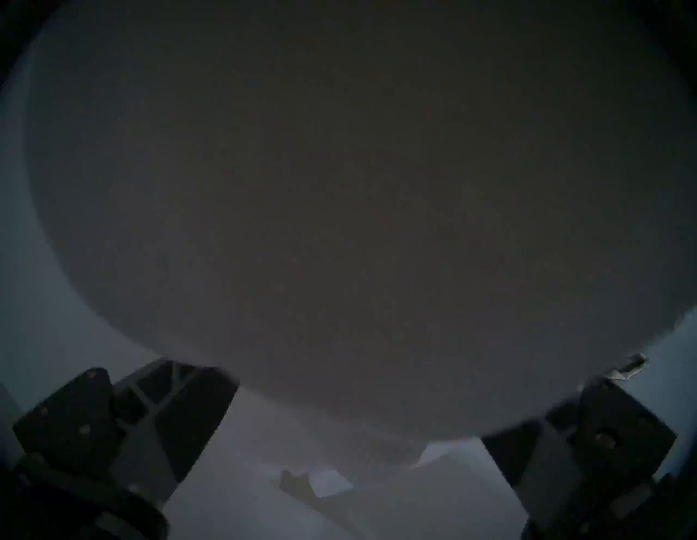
depth to pixel (186, 435): 6.5 centimeters
camera distance pixel (371, 514) minus pixel (171, 398): 17.3 centimeters
est. distance pixel (118, 375) to pixel (223, 394): 35.6 centimeters
